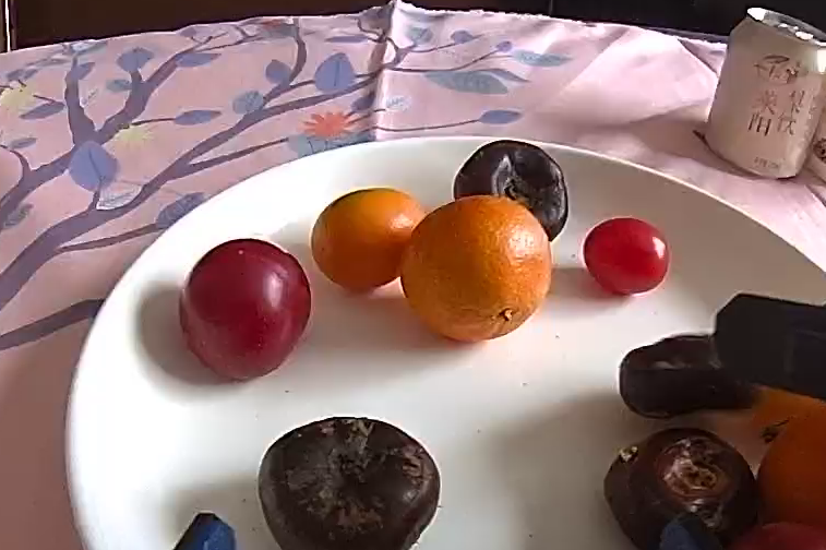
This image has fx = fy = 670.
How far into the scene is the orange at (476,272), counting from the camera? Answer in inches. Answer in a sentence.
The orange at (476,272) sits 7.6 in from the camera.
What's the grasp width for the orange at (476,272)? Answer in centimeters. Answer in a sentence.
From the image, the width of the orange at (476,272) is estimated at 4.6 cm.
